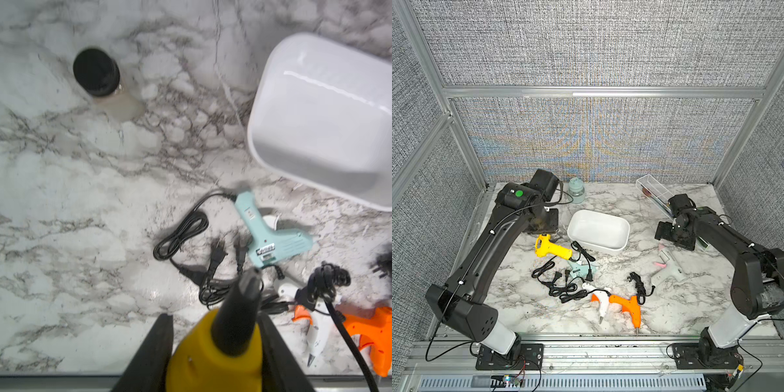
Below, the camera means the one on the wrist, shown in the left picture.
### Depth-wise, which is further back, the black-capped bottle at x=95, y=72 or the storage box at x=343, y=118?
The storage box, I'd say.

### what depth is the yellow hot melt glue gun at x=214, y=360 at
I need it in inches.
I'd say 2.5 inches.

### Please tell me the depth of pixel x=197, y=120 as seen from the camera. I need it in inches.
About 13.1 inches from the camera.

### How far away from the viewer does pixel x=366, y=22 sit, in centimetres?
31.5 centimetres or so.

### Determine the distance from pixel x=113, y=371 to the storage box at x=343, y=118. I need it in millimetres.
Roughly 530 millimetres.

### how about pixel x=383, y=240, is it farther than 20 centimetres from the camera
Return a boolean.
True

